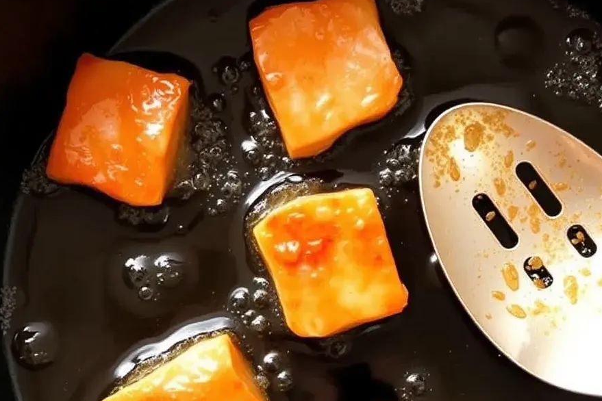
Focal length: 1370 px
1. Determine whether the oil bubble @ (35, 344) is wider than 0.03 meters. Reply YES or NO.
NO
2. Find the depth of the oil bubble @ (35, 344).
0.36 meters
